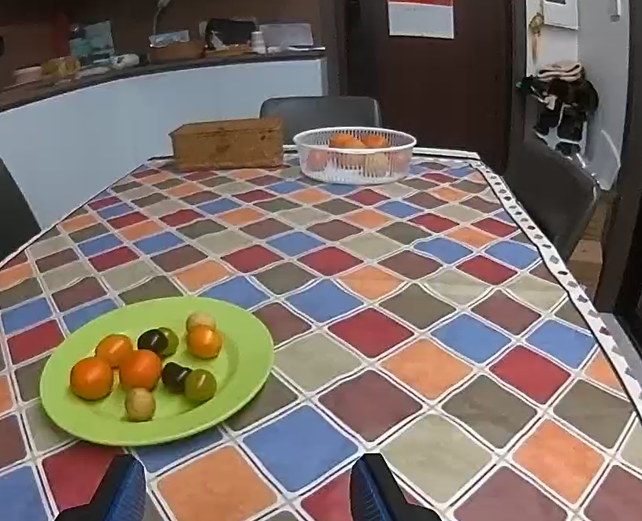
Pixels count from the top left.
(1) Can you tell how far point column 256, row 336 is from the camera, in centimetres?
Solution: about 45.1 cm
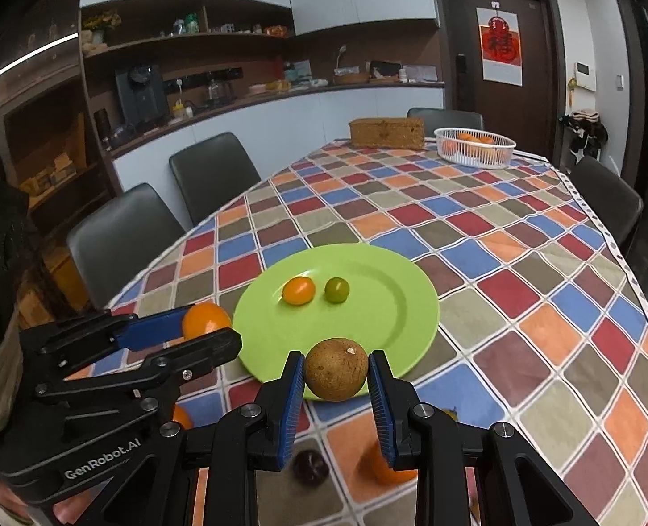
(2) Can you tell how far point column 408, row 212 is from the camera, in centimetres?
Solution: about 47.1 cm
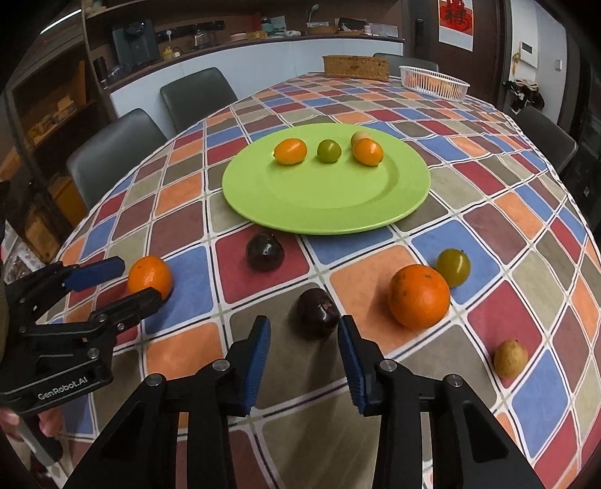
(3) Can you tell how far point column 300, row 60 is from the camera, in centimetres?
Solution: about 140.7 cm
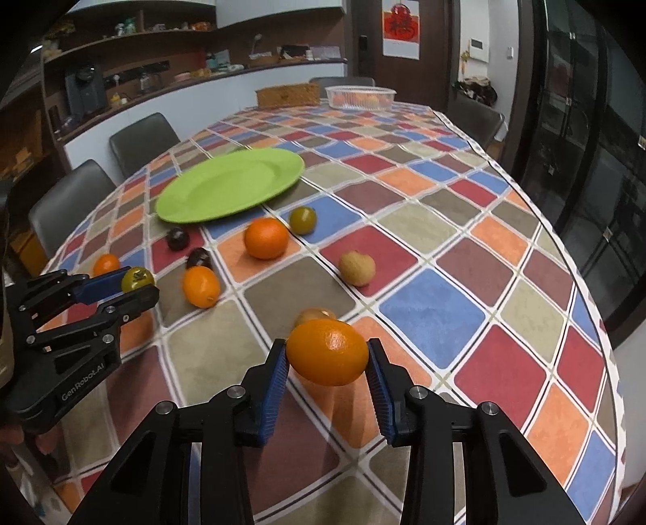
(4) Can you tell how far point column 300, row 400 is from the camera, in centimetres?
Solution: about 13.7 cm
